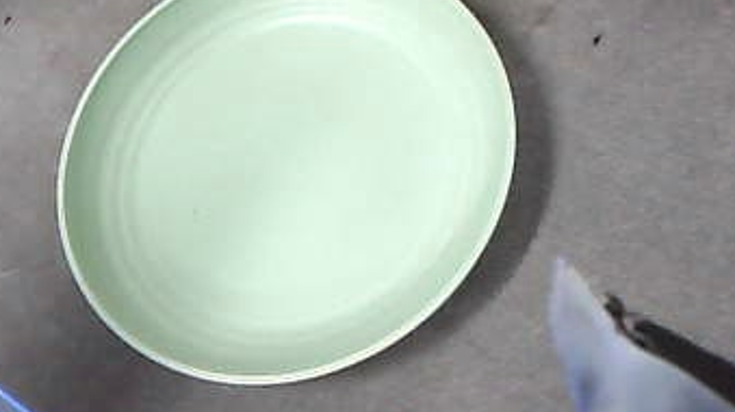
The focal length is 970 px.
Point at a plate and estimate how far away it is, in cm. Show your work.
Location: (287, 155)
Edges: (59, 166), (512, 166)
Size in the image = 512 - 59 = 453 px
True size ≈ 19.6 cm
Distance from the camera = focal length * true size / size in the image = 970 * 19.6 / 453 = 42.0 cm
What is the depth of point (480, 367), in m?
0.36
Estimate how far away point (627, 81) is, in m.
0.39
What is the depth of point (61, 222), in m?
0.42
